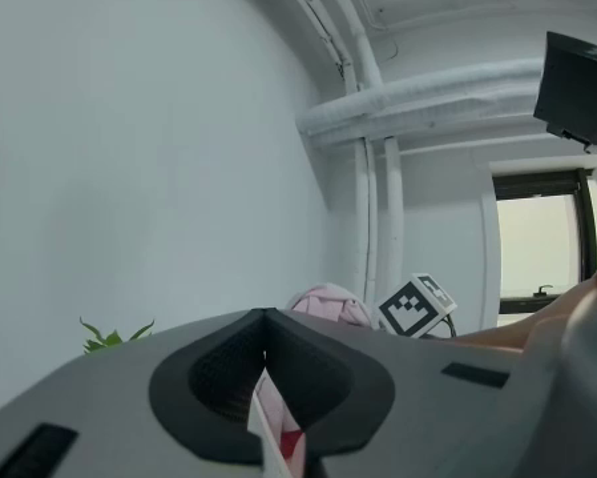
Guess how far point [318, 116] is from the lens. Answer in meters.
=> 1.083 m
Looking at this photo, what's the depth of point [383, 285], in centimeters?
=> 115.2 cm
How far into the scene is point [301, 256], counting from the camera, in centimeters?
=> 120.5 cm
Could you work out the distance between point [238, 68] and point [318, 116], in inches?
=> 21.6 in
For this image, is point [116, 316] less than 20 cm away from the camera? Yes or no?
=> No
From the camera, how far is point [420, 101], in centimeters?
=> 91.6 cm
